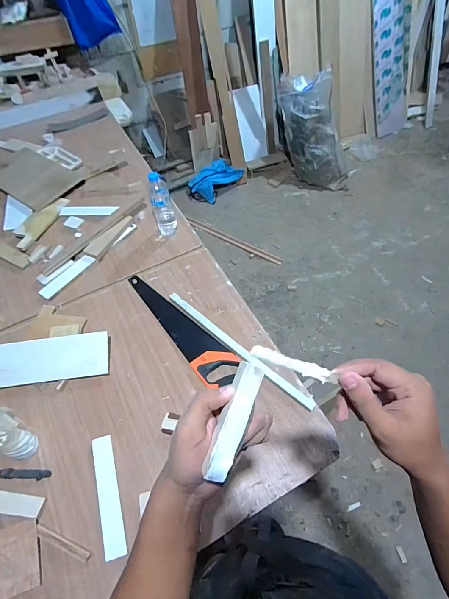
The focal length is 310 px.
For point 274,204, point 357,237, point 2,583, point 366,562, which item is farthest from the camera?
point 274,204

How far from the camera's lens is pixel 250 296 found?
1908 mm

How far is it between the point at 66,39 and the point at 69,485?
2315 mm

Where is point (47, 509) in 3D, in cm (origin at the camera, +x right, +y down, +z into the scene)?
(-40.4, 48.2, 69.6)

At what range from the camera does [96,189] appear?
1334 mm

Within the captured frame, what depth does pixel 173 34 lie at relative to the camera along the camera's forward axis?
7.769ft

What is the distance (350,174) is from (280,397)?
7.787 feet

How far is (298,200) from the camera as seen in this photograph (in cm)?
249.1

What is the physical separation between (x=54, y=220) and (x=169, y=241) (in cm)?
44.5

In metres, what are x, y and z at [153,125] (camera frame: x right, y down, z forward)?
(-0.528, -1.305, 2.630)

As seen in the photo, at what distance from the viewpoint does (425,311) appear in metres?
1.784

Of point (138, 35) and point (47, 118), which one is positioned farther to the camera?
point (138, 35)

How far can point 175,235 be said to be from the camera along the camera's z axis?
3.891 feet

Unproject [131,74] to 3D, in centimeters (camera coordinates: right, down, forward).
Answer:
(-61.1, -148.9, 236.6)

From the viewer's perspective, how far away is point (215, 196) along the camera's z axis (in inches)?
98.46

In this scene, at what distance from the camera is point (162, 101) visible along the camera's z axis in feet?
8.386

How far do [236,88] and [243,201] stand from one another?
2.637 feet

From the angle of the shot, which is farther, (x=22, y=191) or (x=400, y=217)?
(x=400, y=217)

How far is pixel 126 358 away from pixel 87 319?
195mm

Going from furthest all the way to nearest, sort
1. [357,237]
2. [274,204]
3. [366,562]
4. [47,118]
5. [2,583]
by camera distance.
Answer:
[274,204] → [357,237] → [47,118] → [366,562] → [2,583]

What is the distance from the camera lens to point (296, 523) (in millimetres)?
1216

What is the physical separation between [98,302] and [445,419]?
5.264 feet
